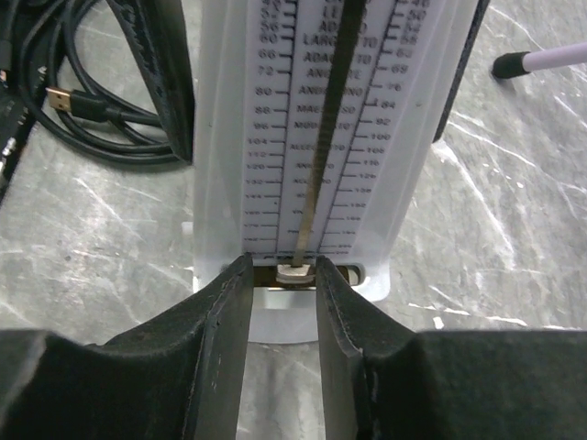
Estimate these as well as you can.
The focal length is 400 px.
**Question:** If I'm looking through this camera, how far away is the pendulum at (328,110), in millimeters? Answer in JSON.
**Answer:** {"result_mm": 97}

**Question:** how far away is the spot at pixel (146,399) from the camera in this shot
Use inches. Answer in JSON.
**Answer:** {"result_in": 2.1}

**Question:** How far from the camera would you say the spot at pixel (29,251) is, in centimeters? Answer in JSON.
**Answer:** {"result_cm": 20.7}

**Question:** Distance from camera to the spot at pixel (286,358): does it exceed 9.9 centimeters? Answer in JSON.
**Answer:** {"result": true}

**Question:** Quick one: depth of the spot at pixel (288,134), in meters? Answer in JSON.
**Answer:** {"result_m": 0.102}

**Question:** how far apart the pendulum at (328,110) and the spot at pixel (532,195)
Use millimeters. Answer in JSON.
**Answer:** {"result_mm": 254}

